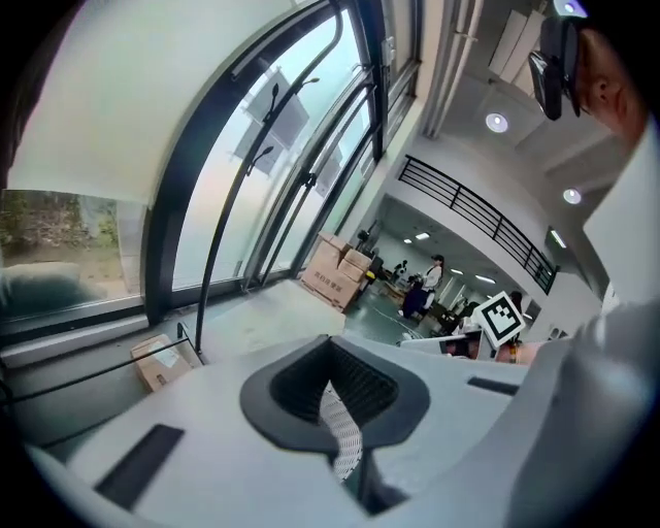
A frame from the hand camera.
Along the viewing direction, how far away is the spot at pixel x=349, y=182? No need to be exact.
The depth is 7 feet.
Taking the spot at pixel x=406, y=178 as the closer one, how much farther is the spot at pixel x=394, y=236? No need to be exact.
The spot at pixel x=394, y=236 is 6 feet farther back.
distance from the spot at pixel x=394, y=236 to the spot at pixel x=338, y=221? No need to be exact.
About 12 feet, straight-line.
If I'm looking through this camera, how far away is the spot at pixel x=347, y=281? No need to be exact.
It's about 6 feet away.
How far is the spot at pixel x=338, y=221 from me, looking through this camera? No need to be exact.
The camera is 9 feet from the spot at pixel x=338, y=221.
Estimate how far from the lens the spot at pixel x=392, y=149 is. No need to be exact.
Its depth is about 8 feet.
